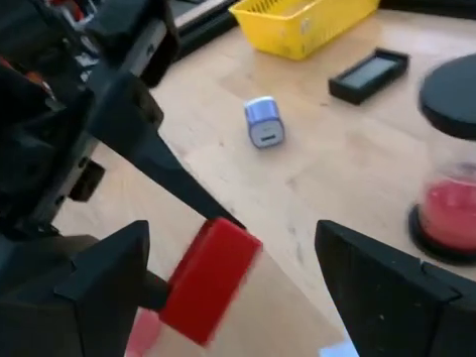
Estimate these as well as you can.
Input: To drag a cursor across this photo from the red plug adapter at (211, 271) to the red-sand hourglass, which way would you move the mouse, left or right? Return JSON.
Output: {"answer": "right"}
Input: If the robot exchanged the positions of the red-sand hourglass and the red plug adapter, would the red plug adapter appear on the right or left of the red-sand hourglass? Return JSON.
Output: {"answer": "right"}
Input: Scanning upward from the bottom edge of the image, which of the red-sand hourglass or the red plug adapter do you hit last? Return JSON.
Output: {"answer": "the red-sand hourglass"}
